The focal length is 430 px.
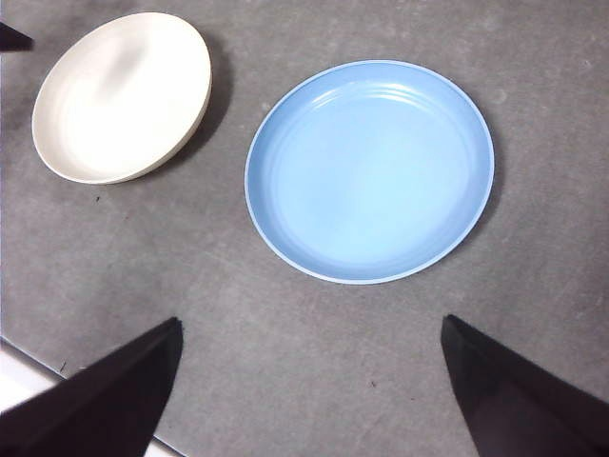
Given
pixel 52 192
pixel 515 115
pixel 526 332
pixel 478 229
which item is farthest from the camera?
pixel 52 192

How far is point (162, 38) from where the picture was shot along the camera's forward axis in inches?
17.79

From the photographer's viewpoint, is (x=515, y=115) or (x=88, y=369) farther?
(x=515, y=115)

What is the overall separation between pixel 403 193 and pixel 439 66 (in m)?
0.13

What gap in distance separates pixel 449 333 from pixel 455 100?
11.25 inches

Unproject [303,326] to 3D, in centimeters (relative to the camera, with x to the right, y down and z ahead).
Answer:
(-0.7, 7.9, 34.0)

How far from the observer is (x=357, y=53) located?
1.377ft

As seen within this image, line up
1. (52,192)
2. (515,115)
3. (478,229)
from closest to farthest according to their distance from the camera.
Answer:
(478,229) → (515,115) → (52,192)

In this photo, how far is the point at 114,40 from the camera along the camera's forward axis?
18.37 inches

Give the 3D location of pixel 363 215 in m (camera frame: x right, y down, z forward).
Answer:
(0.043, -0.010, 0.358)

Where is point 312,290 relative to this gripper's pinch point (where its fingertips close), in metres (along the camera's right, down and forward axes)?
(-0.001, 0.022, 0.226)

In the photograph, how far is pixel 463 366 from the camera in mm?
106

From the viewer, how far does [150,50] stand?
1.499 ft

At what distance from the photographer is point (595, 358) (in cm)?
29.0

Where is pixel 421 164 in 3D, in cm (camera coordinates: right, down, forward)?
(9.2, -5.3, 36.1)

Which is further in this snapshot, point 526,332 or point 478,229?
point 478,229

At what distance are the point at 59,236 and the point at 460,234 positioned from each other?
372mm

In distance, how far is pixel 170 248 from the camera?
0.39m

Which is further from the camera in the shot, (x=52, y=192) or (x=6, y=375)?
(x=52, y=192)

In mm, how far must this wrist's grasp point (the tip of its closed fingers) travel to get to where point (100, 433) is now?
59

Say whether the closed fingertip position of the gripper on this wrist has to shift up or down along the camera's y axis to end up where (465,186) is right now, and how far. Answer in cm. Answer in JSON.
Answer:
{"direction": "up", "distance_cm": 6.2}

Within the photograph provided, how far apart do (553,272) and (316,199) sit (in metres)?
0.19

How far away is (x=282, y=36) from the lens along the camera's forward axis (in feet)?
1.46

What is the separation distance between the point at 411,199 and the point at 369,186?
1.47 inches

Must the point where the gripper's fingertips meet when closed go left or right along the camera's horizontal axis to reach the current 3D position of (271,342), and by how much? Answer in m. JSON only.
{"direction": "left", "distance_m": 0.033}

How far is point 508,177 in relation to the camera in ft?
1.13

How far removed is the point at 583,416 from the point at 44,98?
1.731 feet
